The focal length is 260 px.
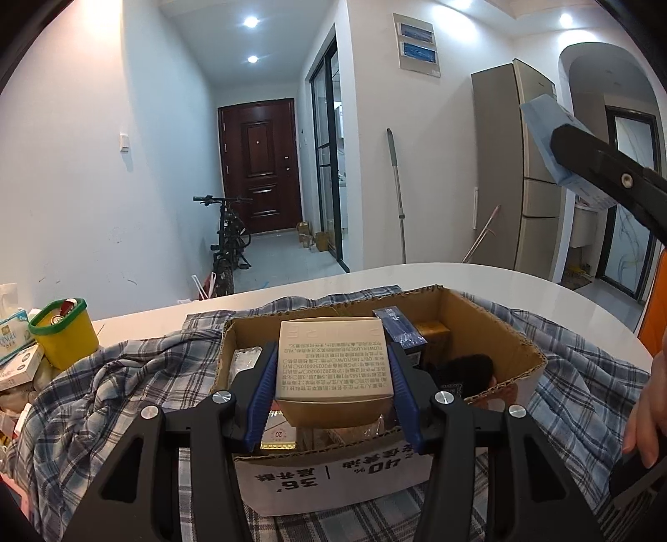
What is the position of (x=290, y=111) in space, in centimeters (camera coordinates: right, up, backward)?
(-66.5, 265.0, -332.2)

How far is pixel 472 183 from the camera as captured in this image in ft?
5.23

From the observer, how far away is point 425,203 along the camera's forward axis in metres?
1.56

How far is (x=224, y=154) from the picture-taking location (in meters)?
3.33

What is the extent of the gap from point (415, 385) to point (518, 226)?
173.9 cm

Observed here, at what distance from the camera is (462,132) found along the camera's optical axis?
4.661 feet

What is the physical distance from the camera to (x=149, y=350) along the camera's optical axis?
0.25m

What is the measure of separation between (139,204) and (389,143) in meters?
1.45

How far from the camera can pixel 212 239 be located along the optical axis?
2.63m

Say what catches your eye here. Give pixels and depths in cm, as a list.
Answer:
- bench [459,275]: 47.8 cm
- beige box [334,359]: 10.8 cm
- open carton [492,334]: 17.5 cm

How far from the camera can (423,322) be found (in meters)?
0.24

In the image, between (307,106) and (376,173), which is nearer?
(376,173)

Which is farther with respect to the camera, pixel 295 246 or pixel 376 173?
pixel 295 246

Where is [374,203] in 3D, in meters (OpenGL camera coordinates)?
(0.252, 0.473, -1.483)

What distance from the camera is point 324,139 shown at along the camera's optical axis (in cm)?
240.5

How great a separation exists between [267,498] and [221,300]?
38.8 centimetres

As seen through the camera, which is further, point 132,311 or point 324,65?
point 324,65

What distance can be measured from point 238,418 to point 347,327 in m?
0.07
